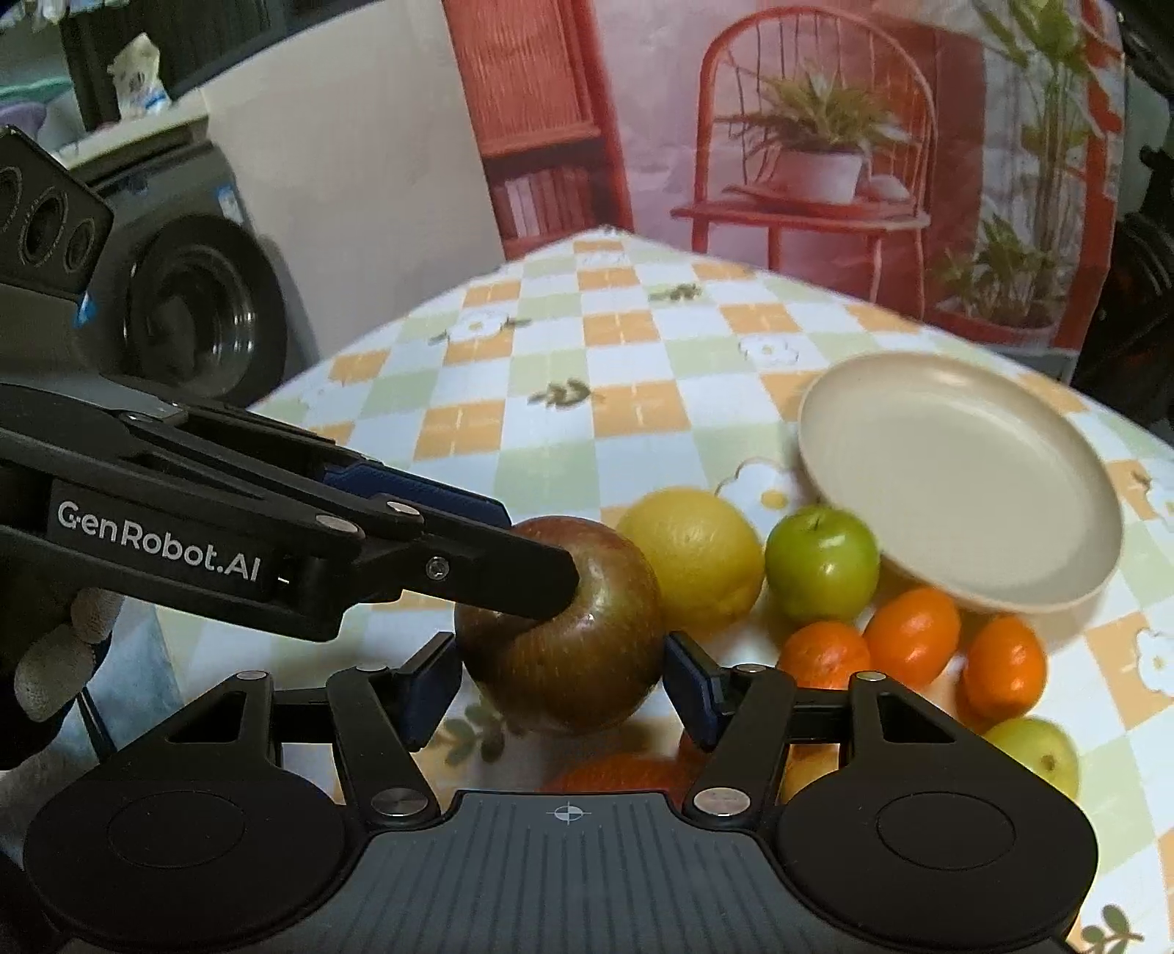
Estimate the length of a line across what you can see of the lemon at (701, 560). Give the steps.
True size ~ 5.4 cm
Endpoints: (664, 490), (734, 622)
Size in the image = sqrt((734 - 664)**2 + (622 - 490)**2) = 149 px
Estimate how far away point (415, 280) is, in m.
1.17
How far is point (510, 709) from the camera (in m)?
0.14
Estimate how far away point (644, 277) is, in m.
0.48
